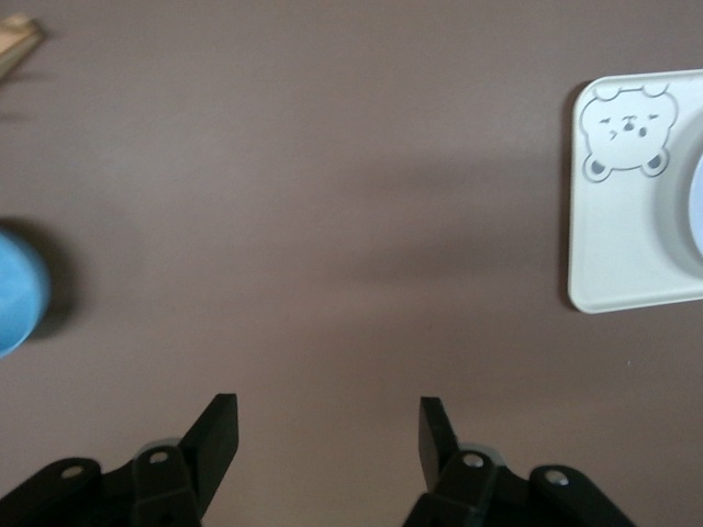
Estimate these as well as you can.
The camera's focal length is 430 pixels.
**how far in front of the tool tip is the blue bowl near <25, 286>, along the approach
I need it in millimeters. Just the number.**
269

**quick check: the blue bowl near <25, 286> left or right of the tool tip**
left

